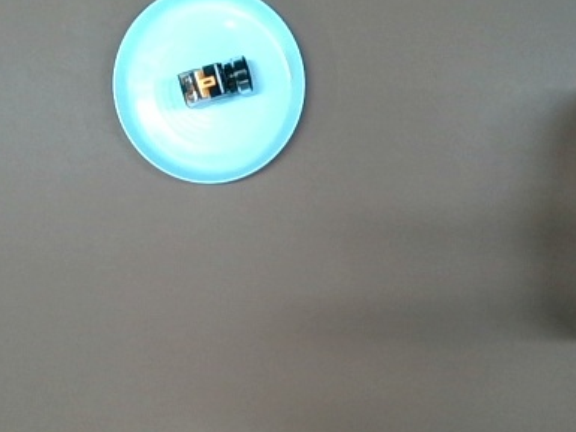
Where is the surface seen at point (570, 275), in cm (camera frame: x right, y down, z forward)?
(29.1, 6.3, 61.2)

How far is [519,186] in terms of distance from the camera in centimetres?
60.2

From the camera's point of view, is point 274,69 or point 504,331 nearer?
point 274,69

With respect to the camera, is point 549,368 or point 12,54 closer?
point 12,54

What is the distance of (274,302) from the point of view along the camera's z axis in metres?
0.60

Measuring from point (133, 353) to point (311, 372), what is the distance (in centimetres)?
19.2

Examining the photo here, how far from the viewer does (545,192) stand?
604 millimetres

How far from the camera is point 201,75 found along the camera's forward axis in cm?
54.8

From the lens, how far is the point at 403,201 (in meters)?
0.60

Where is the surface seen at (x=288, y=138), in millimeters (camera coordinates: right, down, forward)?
(-1, -75, 577)

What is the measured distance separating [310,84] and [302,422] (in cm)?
35.4

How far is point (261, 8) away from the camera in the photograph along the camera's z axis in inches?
22.24

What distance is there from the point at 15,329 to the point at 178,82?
0.31 meters

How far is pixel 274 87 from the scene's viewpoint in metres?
0.58

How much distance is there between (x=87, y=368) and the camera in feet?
1.97

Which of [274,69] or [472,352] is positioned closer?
[274,69]

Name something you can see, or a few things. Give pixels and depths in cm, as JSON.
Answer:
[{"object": "orange switch", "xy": [217, 81], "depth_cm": 54.8}, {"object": "blue plate", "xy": [157, 127], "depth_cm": 57.9}]

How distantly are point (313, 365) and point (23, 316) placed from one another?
315 millimetres
